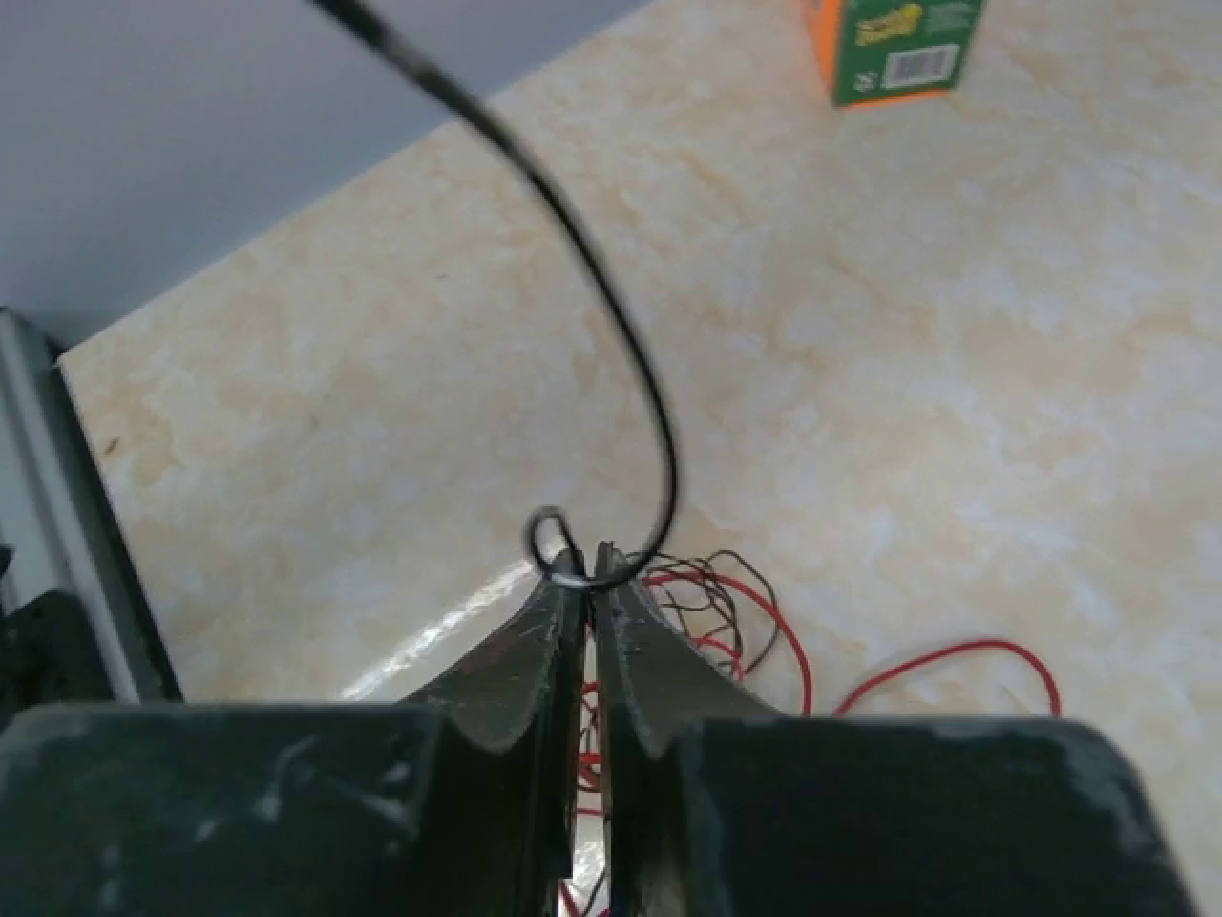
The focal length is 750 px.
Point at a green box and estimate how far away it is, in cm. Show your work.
Location: (884, 48)
Edge pixels: (818, 53), (967, 53)
Apparent span = 967 - 818 = 149 px
Actual span ≈ 8.0 cm
Distance = focal length * actual span / apparent span = 750 * 8.0 / 149 = 40.3 cm
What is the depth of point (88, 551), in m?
0.389
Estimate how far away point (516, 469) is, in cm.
37.5
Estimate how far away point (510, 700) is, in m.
0.077
